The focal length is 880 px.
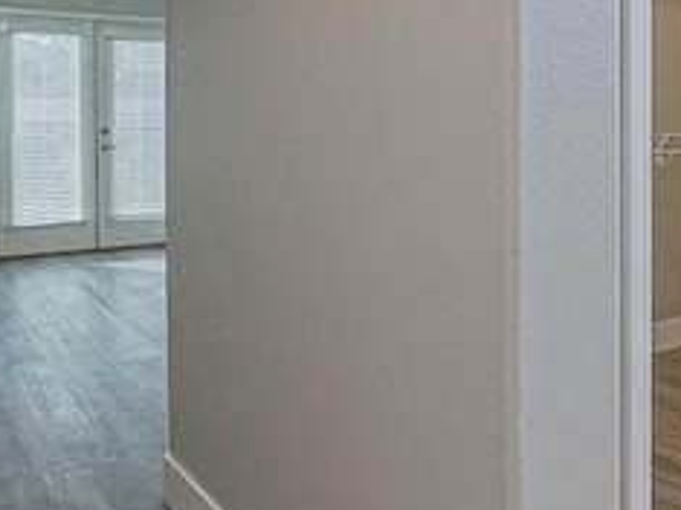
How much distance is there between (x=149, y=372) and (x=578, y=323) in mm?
3196

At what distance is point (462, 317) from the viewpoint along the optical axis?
4.34 ft

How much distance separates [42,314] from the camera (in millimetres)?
5640

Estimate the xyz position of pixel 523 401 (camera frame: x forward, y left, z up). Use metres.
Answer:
(1.24, -0.26, -0.20)

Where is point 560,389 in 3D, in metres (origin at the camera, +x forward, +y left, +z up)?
(1.27, -0.32, -0.20)

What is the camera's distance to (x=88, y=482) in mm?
3020

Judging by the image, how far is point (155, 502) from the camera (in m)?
2.83

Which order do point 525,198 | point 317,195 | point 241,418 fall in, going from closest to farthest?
point 525,198, point 317,195, point 241,418

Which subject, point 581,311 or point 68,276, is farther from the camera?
point 68,276

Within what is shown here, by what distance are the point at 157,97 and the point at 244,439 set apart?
657cm

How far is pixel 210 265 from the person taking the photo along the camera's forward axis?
2405 millimetres

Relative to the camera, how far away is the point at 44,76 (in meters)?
7.82

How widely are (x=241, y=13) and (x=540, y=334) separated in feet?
3.93

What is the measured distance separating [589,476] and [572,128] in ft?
1.71

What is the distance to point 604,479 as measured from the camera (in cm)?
134

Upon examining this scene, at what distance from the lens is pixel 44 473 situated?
3.12m

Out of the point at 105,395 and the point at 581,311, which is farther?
the point at 105,395

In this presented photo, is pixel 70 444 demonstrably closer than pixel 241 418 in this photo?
No

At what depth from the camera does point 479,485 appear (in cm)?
131

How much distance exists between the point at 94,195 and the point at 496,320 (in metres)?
7.27

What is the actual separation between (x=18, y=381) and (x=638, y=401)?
11.0ft

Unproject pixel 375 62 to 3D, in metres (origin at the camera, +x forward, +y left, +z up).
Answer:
(1.51, -0.06, 0.33)

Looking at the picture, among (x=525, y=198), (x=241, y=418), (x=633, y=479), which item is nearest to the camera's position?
(x=525, y=198)
